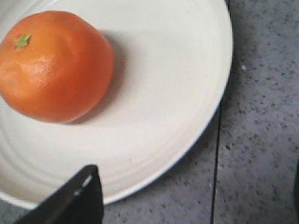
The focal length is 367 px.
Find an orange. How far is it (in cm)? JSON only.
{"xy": [52, 65], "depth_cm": 21.0}
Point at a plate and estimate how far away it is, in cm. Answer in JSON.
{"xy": [161, 50], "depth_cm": 26.3}
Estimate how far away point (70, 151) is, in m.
0.242
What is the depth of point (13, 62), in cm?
21.4
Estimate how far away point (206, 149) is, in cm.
22.6
